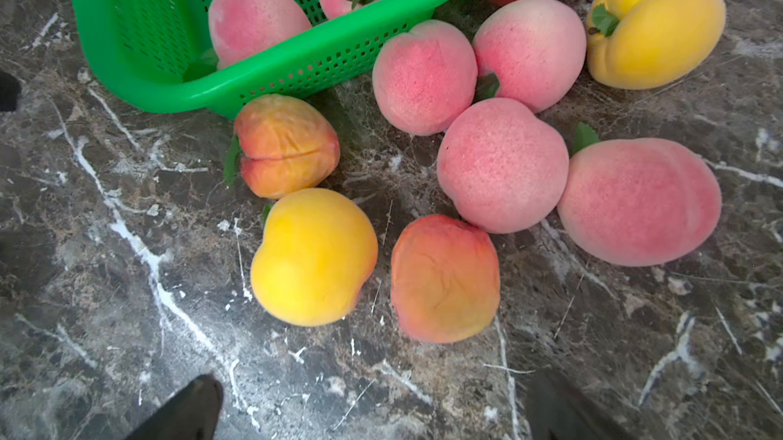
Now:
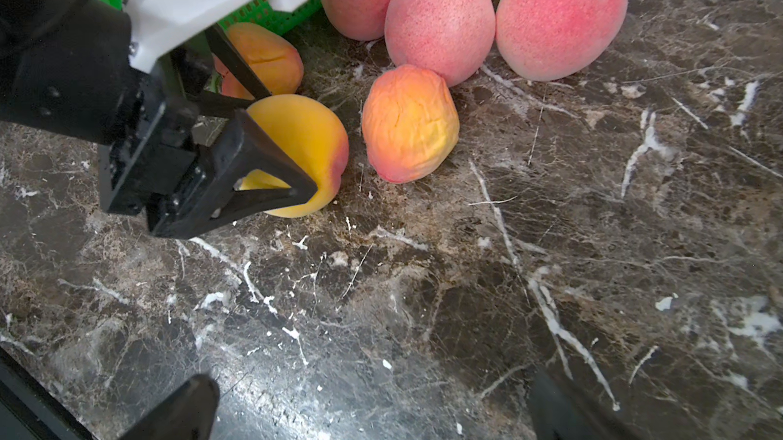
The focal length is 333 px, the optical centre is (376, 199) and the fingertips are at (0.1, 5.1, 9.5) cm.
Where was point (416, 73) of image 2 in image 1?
[471, 252]
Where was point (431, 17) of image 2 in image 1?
[501, 182]
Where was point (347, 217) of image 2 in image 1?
[353, 339]
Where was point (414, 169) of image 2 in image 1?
[441, 340]
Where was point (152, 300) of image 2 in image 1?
[123, 372]
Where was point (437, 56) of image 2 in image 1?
[494, 219]
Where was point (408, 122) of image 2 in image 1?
[448, 309]
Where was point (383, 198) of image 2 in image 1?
[395, 329]
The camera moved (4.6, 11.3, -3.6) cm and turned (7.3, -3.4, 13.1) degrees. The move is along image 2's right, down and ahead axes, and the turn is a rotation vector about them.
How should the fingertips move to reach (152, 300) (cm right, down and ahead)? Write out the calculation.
In image 1: (123, 372)
Lens distortion: small
Without the rotation = (123, 372) rotated by (-7.3, 3.4, -13.1) degrees = (184, 476)
Shift in y = 476 - 300 = 176 px
Pixels from centre = 476 - 199 = 277 px
Depth = (focal length × move down - pixels from centre × move ahead) / shift = (333 × 11.3 - 277 × (-3.6)) / 176 = (3762.9 - (-997.2)) / 176 = 4760.1 / 176 = 27.0 cm
Right of the camera ≈ -18.2 cm
Down from the camera ≈ 7.7 cm
From the fingertips = (right, down, depth) - fingertips = (-18.2, 7.7, 27.0) - (0.1, 5.1, 9.5) = (-18.3, 2.6, 17.5) cm
Between the fingers? no
